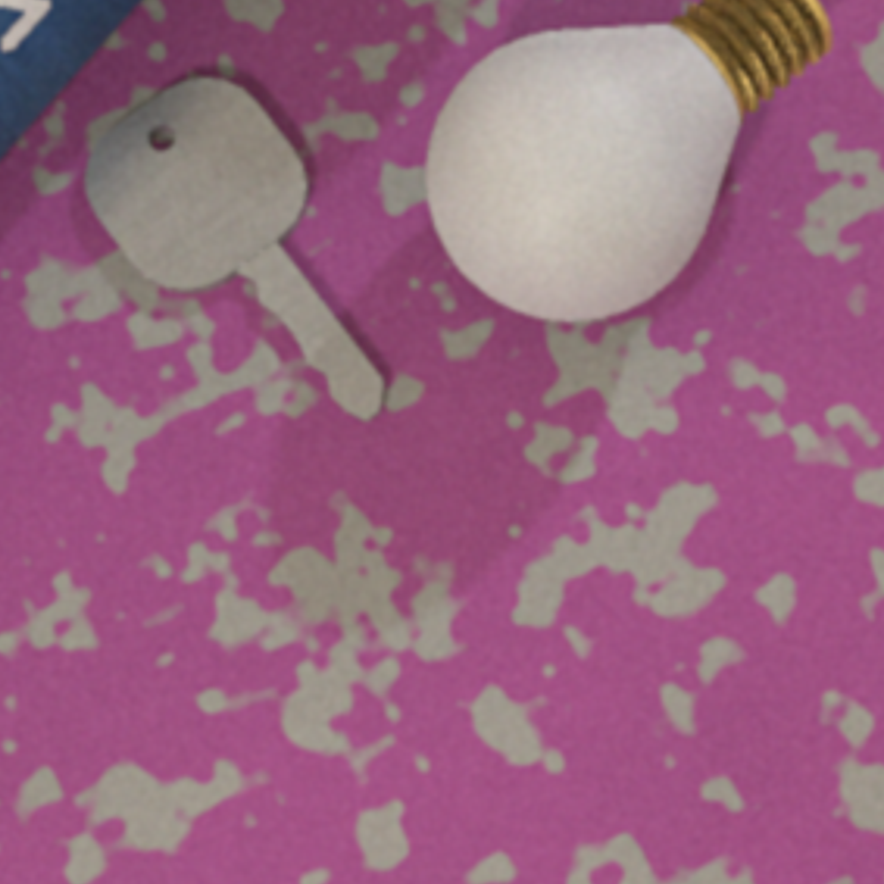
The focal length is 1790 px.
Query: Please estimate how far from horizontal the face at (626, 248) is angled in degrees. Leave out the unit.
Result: 52
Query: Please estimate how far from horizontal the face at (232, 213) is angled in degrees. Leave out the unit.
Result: 0
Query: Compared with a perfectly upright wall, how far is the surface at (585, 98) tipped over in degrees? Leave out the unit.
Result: 77
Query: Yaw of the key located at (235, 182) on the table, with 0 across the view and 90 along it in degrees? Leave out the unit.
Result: 53
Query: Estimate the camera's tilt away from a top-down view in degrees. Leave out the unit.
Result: 11
